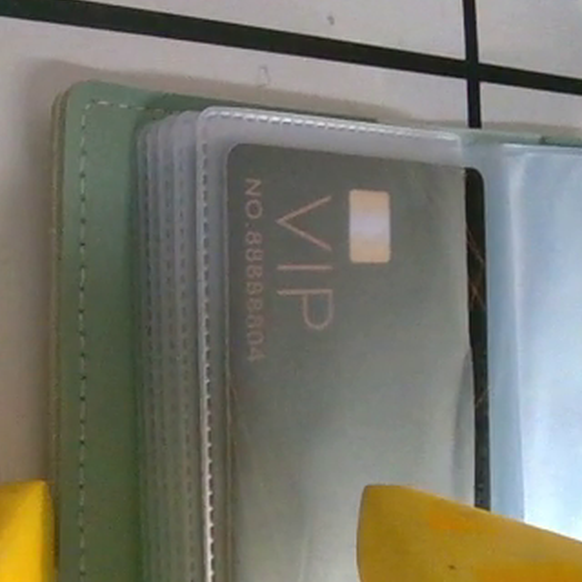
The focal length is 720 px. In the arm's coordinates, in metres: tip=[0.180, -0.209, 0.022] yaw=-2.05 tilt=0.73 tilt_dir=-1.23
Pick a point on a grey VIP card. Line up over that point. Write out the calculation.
Grey VIP card: at (342, 419)
Going straight down, the gripper lands at: (200, 517)
Gap right in the image ≈ 0.024 m
Gap up in the image ≈ 0.010 m
Image right, in the arm's axes = (cos(yaw), sin(yaw)) = (cos(-2.05), sin(-2.05)) = (-0.461, -0.887)
Image up, in the arm's axes = (-sin(yaw), cos(yaw)) = (0.887, -0.461)
Move = gap right * image right + gap up * image up = 0.024 * (-0.461, -0.887) + 0.010 * (0.887, -0.461) = (-0.002, -0.026) m
Target = tip + move = (0.180, -0.209) + (-0.002, -0.026) = (0.178, -0.235) m
Length of the move = sqrt((-0.002)^2 + (-0.026)^2) = 0.026 m
Lined up before moving (within 0.02 m)? 0.026 >= 0.02, so no
